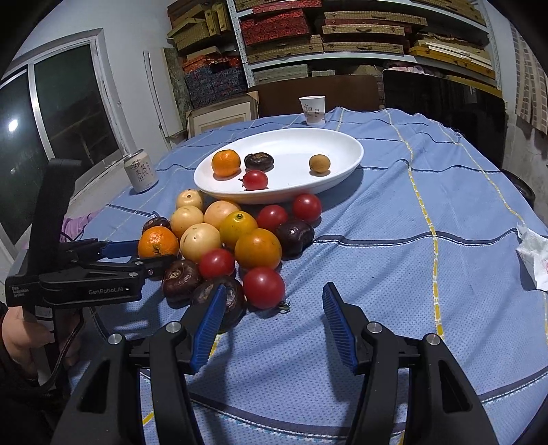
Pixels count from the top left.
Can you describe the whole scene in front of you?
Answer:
A table covered with a blue cloth with dark and yellow stripes holds a pile of round red, orange, yellow and dark fruit-like items beside a white oval dish with a few more in it. A paper cup stands behind the dish, and a can-like container stands near the window on the left. Shelves stacked with boxes or cases fill the background, and black gripper parts show in the foreground.
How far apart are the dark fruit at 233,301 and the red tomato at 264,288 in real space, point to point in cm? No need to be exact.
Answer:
2 centimeters
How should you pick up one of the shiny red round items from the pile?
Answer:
Close the gripper gently around its sides and lift slowly, so you neither squash it nor send the others rolling.
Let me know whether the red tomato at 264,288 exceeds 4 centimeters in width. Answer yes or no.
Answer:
no
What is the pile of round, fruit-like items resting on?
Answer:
The pile is resting on the table covered with a blue striped cloth.
